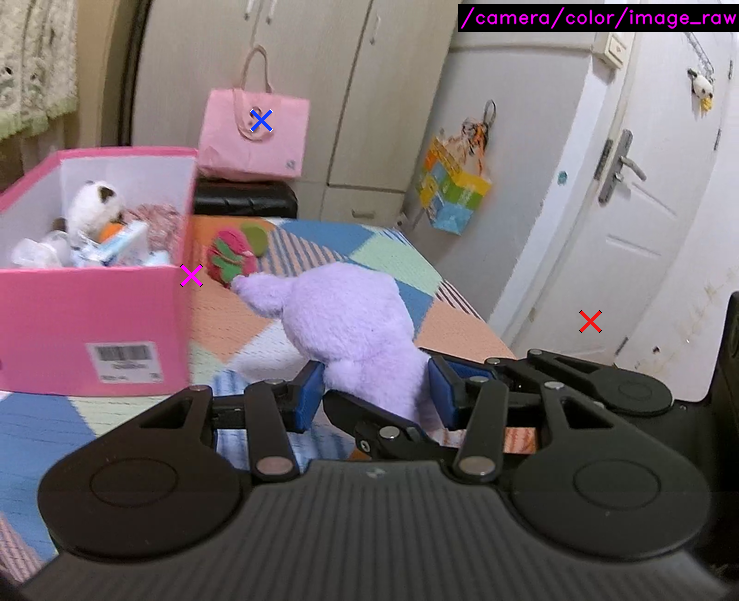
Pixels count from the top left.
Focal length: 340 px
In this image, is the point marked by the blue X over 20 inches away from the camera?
Yes.
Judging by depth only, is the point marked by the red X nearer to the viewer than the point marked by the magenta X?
No.
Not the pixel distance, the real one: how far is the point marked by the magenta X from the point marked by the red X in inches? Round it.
50 inches.
